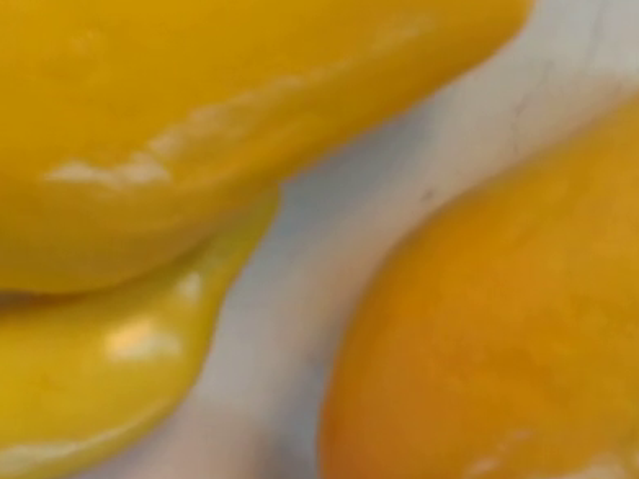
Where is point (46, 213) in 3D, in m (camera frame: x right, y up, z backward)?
(-0.039, 0.004, -0.147)

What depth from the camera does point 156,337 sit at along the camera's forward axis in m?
0.18

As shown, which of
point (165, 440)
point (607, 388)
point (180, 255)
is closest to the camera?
point (607, 388)

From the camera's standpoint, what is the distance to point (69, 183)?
144mm

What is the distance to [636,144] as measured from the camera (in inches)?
6.16

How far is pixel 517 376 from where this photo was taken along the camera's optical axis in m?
0.15

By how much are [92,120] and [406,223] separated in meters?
0.08

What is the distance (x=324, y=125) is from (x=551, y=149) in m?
0.04

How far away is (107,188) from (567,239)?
7.0 centimetres

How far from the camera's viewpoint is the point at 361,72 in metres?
0.15

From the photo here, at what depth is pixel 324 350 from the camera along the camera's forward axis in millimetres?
211

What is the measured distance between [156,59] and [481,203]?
5.9 cm

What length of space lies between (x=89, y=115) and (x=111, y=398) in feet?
0.19

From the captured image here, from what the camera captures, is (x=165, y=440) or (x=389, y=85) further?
(x=165, y=440)

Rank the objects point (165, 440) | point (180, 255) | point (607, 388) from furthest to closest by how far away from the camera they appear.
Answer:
1. point (165, 440)
2. point (180, 255)
3. point (607, 388)

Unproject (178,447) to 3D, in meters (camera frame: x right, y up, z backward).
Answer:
(-0.031, -0.045, -0.215)

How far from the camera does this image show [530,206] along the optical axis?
15.9 centimetres

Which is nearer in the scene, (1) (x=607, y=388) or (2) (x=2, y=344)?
(1) (x=607, y=388)

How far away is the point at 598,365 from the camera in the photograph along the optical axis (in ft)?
0.49

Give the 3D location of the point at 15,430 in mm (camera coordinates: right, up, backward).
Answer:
(-53, -33, -175)

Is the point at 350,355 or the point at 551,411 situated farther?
the point at 350,355

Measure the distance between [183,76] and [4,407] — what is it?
7.1cm

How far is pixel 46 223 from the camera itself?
0.485 feet
